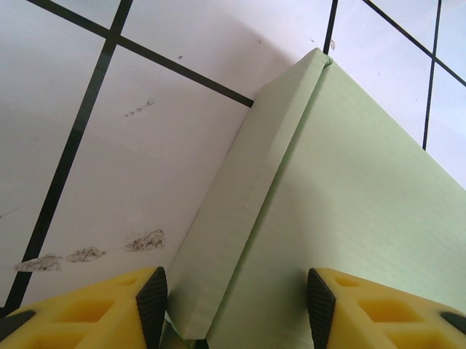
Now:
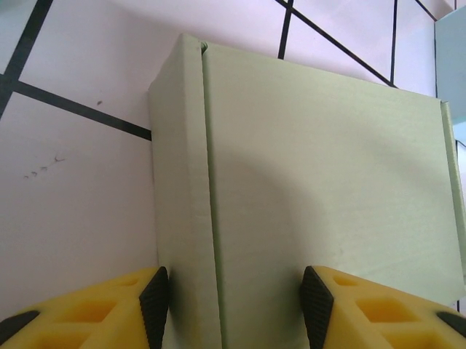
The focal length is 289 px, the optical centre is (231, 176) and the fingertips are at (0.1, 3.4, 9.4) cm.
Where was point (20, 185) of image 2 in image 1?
[119, 123]
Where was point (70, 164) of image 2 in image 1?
[159, 108]
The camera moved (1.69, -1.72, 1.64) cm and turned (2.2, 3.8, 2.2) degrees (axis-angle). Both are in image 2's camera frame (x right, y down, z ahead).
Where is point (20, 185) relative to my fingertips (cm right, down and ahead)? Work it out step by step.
Same point in image 1: (119, 123)
Lens distortion: small
Without the rotation = (119, 123) rotated by (-2.2, -3.8, -2.2) degrees = (95, 138)
Disparity in x = 95 - 20 = 75 px
Pixels from centre = 95 - 231 = -136 px
Depth = (focal length × move right - pixels from centre × move ahead) / disparity = (289 × 1.69 - (-136) × 1.64) / 75 = (488.41 - (-223.04)) / 75 = 711.45 / 75 = 9.5 cm
Right of the camera = (x - centre x) × depth / focal length = (20 - 231) × 9.5 / 289 = -6.9 cm
Down from the camera = (y - centre y) × depth / focal length = (185 - 176) × 9.5 / 289 = 0.3 cm
Offset = (right, down, depth) - fingertips = (-6.9, 0.3, 9.5) - (0.1, 3.4, 9.4) = (-7.0, -3.1, 0.1) cm
Between the fingers? no
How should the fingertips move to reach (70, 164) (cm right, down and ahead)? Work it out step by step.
Same point in image 1: (159, 108)
Lens distortion: small
Without the rotation = (159, 108) rotated by (-2.2, -3.8, -2.2) degrees = (137, 122)
Disparity in x = 137 - 70 = 67 px
Pixels from centre = 137 - 231 = -94 px
Depth = (focal length × move right - pixels from centre × move ahead) / disparity = (289 × 1.69 - (-94) × 1.64) / 67 = (488.41 - (-154.16)) / 67 = 642.57 / 67 = 9.6 cm
Right of the camera = (x - centre x) × depth / focal length = (70 - 231) × 9.6 / 289 = -5.3 cm
Down from the camera = (y - centre y) × depth / focal length = (164 - 176) × 9.6 / 289 = -0.4 cm
Offset = (right, down, depth) - fingertips = (-5.3, -0.4, 9.6) - (0.1, 3.4, 9.4) = (-5.4, -3.8, 0.2) cm
Between the fingers? no
